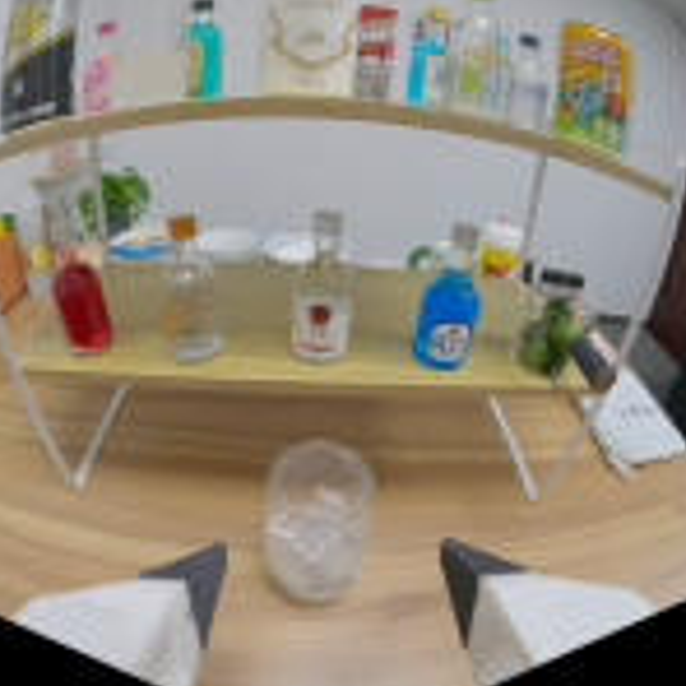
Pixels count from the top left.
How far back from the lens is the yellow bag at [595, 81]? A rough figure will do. Maybe 0.17 m.
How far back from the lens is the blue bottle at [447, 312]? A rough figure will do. Maybe 0.25 m.
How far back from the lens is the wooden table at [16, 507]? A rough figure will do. Maybe 0.28 m.
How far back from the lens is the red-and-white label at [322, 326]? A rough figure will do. Maybe 0.25 m.
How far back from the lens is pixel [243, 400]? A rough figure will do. Maybe 0.47 m.
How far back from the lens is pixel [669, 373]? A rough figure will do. Maybe 2.01 m.
